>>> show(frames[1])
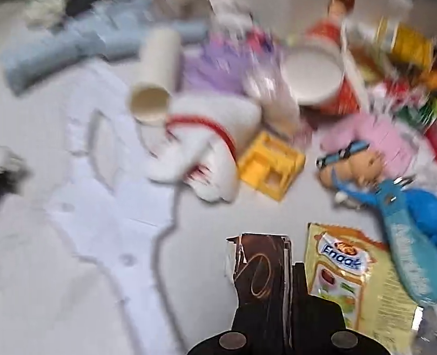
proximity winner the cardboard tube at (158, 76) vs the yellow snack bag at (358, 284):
The yellow snack bag.
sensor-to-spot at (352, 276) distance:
179mm.
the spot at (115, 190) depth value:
225mm.
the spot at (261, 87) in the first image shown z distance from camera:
234mm.
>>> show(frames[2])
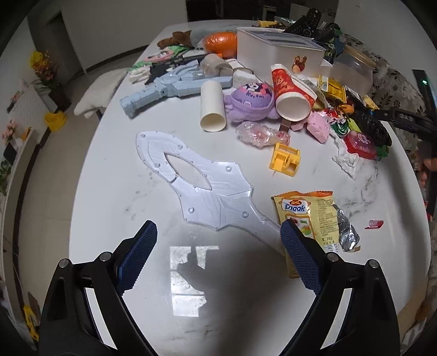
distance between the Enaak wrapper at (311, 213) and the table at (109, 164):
310mm.
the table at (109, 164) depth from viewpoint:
236mm.
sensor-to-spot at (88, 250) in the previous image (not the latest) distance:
201mm.
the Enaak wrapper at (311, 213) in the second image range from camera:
184mm.
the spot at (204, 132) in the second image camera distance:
256mm.
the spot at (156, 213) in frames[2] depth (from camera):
200mm.
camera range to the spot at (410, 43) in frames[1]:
298mm.
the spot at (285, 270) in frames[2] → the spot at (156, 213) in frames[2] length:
174mm.
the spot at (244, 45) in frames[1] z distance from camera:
248mm.
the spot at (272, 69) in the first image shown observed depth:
240mm.
